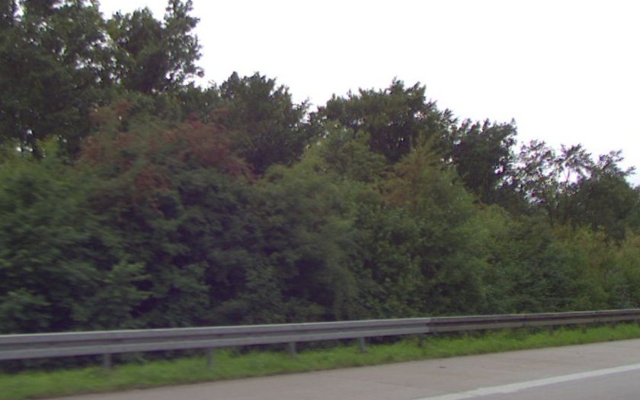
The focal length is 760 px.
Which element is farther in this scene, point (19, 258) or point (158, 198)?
point (158, 198)

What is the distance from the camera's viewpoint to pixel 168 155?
16484 mm

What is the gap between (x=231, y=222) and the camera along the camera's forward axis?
1757 cm

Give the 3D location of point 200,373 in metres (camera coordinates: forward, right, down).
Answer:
(10.91, -1.76, 2.46)

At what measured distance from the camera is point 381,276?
2098 centimetres

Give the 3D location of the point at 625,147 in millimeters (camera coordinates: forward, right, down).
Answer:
(79136, 28743, -4550)

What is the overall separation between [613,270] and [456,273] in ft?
41.6

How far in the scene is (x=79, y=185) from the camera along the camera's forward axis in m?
13.8

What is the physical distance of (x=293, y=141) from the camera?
53496mm

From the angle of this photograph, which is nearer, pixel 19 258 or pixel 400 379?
pixel 400 379

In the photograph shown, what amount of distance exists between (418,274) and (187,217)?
314 inches

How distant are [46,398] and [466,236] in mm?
15697

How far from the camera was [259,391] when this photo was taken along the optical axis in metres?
9.86

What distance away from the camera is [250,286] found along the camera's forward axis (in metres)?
16.6

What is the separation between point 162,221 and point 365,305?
847 cm

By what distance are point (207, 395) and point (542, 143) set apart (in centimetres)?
7467

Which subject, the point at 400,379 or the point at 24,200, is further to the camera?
the point at 24,200

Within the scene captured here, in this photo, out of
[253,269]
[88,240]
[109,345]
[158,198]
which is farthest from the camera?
[253,269]

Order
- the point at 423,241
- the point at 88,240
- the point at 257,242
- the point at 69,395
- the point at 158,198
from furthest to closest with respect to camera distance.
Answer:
1. the point at 423,241
2. the point at 257,242
3. the point at 158,198
4. the point at 88,240
5. the point at 69,395

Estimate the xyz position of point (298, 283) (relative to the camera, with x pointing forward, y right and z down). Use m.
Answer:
(18.80, -0.55, 1.99)

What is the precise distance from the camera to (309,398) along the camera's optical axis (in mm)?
9354

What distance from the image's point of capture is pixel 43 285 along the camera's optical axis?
13.1 metres

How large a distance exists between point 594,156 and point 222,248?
67.0 m
